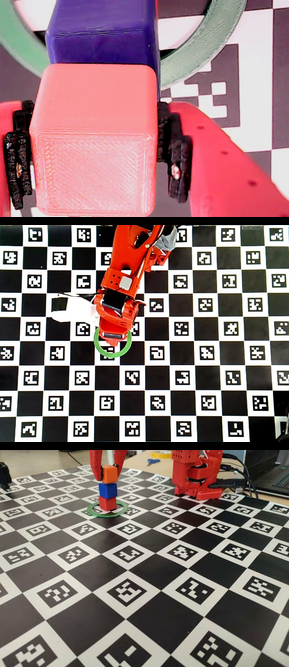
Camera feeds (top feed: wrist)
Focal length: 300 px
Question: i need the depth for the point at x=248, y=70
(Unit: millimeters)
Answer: Depth: 133 mm.

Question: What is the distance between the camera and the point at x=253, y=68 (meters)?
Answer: 0.133 m.

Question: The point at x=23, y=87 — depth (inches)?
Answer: It's about 5.5 in away.

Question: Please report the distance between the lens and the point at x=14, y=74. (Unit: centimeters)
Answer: About 13.7 cm.

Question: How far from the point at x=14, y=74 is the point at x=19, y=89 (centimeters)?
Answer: That's roughly 0.8 cm.

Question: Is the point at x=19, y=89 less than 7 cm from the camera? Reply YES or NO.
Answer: NO

